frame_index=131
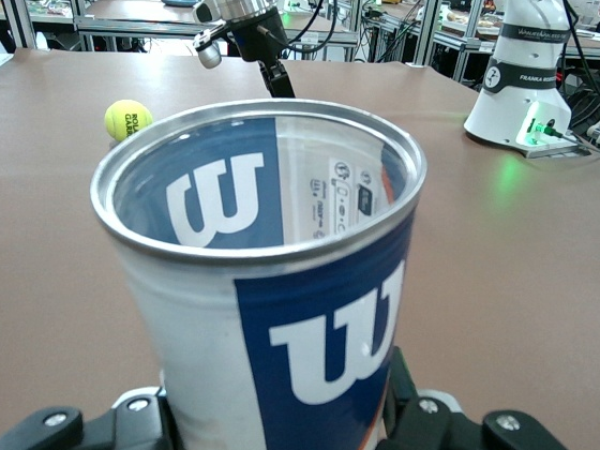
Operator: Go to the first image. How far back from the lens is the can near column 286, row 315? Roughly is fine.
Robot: 3 in
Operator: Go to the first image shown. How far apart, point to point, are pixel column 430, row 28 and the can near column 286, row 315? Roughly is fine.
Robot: 63 in
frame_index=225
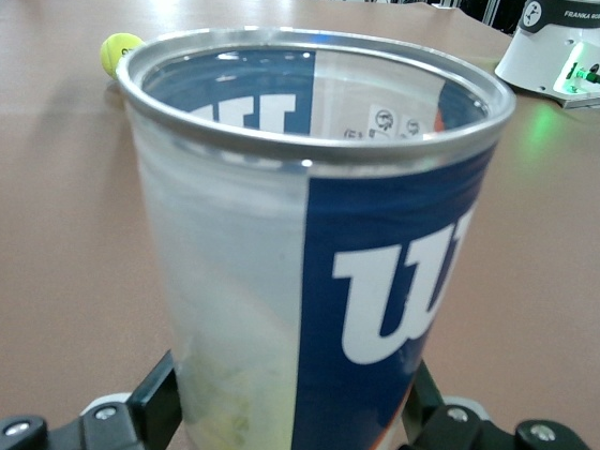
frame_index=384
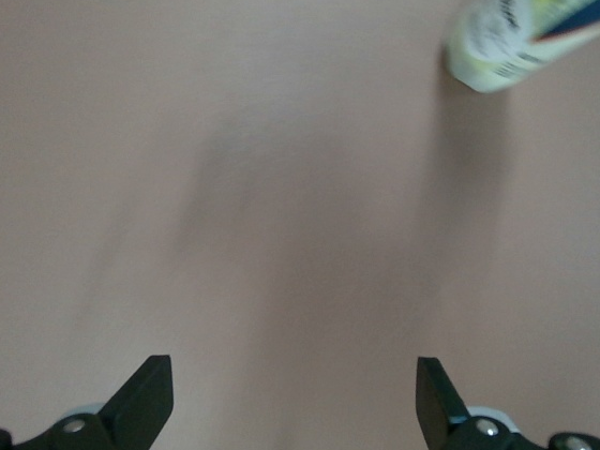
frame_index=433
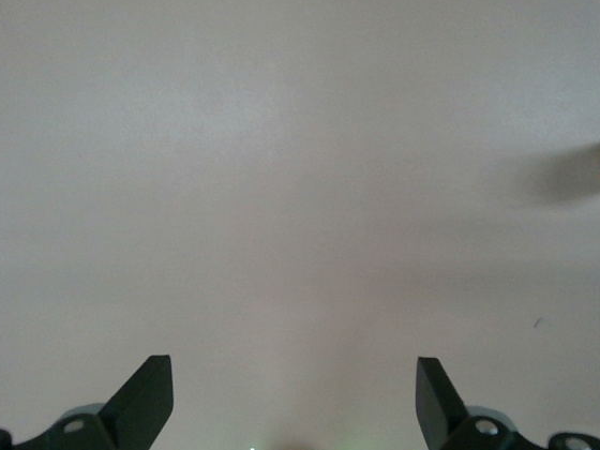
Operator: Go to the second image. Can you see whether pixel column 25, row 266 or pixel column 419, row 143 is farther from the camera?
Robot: pixel column 25, row 266
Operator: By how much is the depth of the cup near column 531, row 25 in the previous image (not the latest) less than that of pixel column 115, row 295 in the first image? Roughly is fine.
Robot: 4 in
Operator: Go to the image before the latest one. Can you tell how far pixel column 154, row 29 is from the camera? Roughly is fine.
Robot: 12 in
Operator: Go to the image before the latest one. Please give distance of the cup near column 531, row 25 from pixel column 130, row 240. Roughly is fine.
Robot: 12 in
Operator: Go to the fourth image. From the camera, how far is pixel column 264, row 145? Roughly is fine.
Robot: 25 in
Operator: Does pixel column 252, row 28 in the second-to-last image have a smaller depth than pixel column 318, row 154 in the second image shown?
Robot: no
